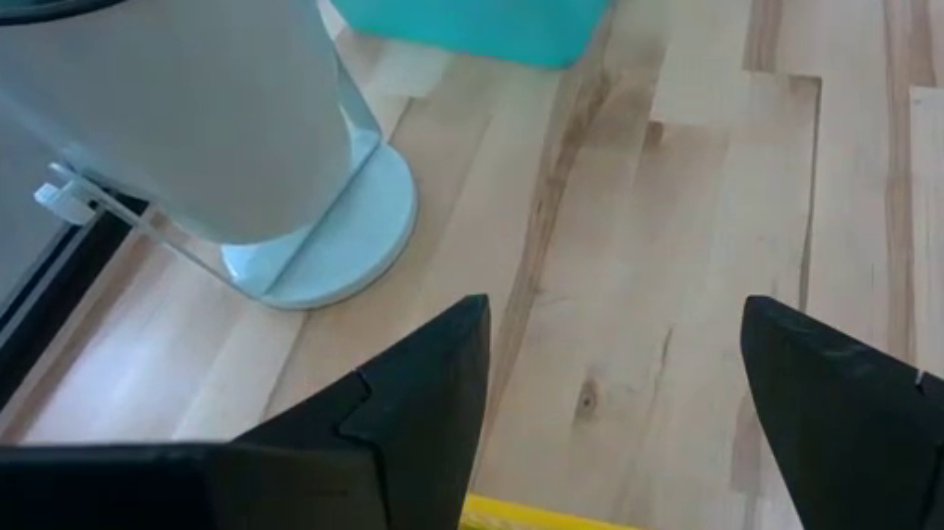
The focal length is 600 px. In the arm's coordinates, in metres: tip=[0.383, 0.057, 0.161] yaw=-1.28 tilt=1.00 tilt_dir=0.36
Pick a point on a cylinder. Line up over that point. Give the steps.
Cylinder: pixel (169, 63)
Going straight down, the gripper lands at: (636, 505)
Error right in the picture ≈ -0.119 m
Error up in the picture ≈ 0.083 m
Picture right, in the arm's axes = (cos(yaw), sin(yaw)) = (cos(-1.28), sin(-1.28)) = (0.287, -0.958)
Picture up, in the arm's axes = (-sin(yaw), cos(yaw)) = (0.958, 0.287)
Move = error right × picture right + error up × picture up = -0.119 × (0.287, -0.958) + 0.083 × (0.958, 0.287) = (0.045, 0.138) m
Goal = tip + move = (0.383, 0.057) + (0.045, 0.138) = (0.428, 0.195) m
Distance to move = √(0.045² + 0.138²) = 0.145 m
Lined up before moving (within 0.02 m)? 0.145 ≥ 0.02, so no
